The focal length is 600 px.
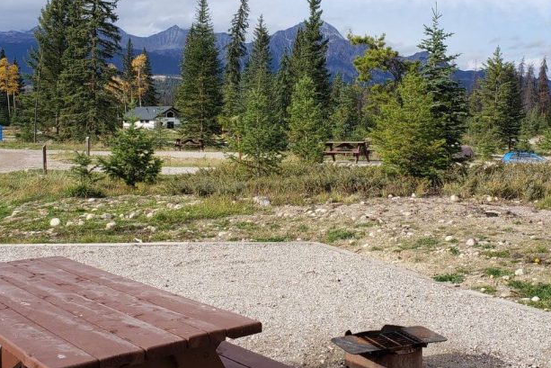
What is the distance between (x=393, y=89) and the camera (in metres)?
30.3

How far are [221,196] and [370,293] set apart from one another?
6851mm

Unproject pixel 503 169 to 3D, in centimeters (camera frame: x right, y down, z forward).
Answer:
(600, -38, 1550)

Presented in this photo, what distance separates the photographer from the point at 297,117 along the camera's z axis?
2163 cm

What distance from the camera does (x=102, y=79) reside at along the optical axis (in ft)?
121

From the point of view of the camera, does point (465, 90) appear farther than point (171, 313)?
Yes

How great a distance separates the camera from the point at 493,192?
1214cm

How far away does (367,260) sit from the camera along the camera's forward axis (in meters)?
7.38

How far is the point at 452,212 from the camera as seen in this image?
9.90m

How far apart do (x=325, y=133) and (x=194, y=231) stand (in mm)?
15237

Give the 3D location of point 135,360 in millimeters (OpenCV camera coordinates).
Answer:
(-434, 545, 1914)

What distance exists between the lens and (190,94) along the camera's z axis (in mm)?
46216

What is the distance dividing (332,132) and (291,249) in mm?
32415

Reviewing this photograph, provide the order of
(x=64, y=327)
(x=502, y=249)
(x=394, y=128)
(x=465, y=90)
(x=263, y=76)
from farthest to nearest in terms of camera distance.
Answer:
(x=263, y=76) > (x=465, y=90) > (x=394, y=128) > (x=502, y=249) > (x=64, y=327)

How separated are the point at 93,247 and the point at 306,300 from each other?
3.76 meters

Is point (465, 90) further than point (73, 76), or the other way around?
point (73, 76)

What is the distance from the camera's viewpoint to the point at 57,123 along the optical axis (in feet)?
165

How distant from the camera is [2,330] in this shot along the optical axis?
2157 mm

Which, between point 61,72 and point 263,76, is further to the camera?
point 61,72

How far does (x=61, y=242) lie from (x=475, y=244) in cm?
574

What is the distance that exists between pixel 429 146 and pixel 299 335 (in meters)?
9.25

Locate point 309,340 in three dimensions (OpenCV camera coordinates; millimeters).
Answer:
(266, 1198, 4673)

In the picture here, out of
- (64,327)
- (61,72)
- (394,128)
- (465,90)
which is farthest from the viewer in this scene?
(61,72)
